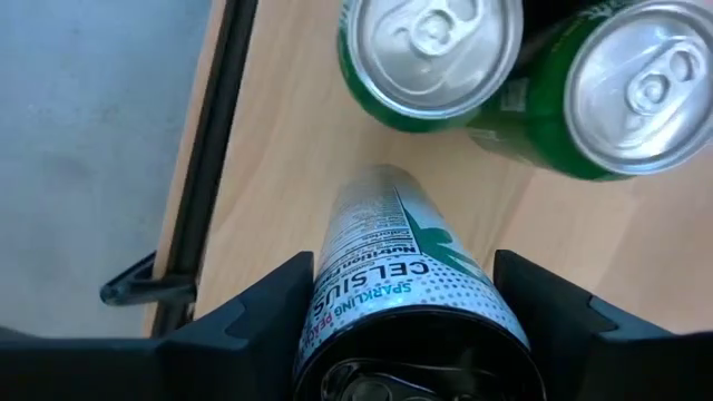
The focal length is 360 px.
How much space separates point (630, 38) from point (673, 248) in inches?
10.92

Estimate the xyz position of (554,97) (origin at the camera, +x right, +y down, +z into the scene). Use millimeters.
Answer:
(64, -35, 118)

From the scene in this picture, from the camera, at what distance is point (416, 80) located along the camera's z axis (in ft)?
0.378

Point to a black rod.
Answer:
(213, 134)

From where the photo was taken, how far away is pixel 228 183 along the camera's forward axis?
0.258 metres

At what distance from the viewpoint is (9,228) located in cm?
125.3

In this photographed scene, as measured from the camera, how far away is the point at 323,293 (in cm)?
8.4

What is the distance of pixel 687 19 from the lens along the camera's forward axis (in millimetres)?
109

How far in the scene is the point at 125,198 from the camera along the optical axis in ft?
3.934

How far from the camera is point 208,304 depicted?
284 millimetres

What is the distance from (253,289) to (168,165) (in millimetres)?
1240

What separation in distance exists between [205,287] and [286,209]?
0.093m

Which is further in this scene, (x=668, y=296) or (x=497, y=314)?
(x=668, y=296)

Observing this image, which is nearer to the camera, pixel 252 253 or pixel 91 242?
pixel 252 253

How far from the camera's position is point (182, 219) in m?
0.290

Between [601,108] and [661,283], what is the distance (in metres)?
0.285

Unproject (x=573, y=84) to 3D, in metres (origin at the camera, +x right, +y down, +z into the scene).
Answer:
(0.068, -0.038, 0.114)

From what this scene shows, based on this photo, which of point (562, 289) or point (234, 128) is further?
point (234, 128)
